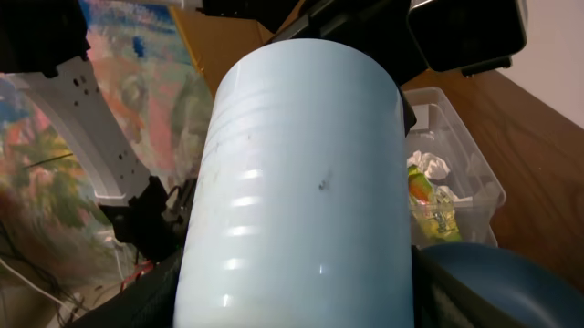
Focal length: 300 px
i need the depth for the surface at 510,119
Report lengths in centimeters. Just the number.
60.2
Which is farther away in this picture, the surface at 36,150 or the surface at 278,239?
surface at 36,150
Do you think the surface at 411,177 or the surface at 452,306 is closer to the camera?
surface at 452,306
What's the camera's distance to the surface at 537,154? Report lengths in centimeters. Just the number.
51.2
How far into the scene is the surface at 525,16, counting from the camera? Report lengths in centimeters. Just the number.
13.7
